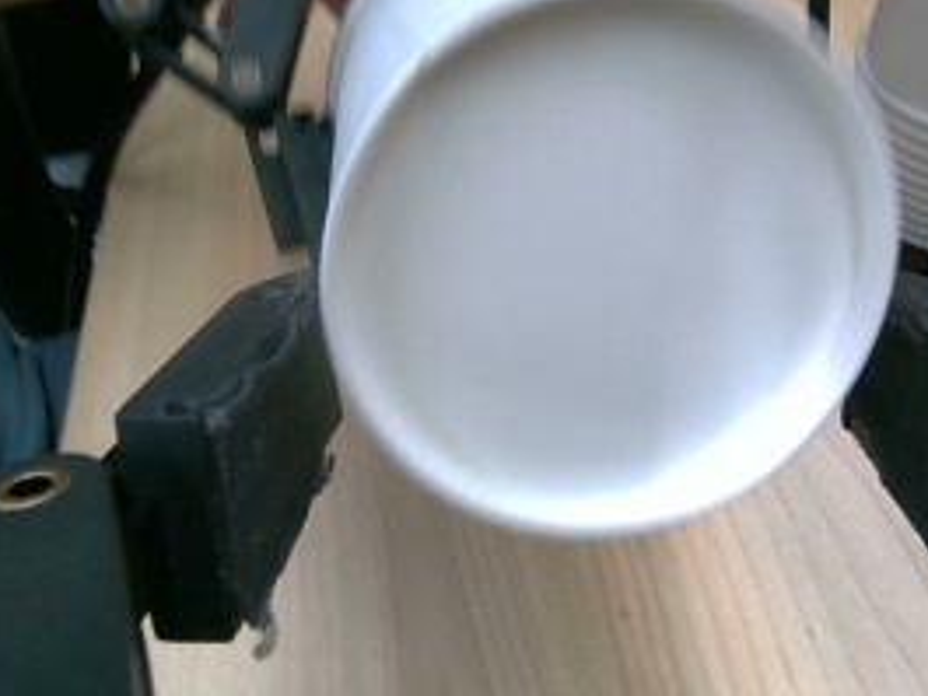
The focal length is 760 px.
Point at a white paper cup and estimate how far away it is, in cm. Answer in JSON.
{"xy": [611, 246], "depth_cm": 8.9}
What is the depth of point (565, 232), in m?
0.088
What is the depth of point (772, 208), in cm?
8.9
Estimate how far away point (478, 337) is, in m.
0.090
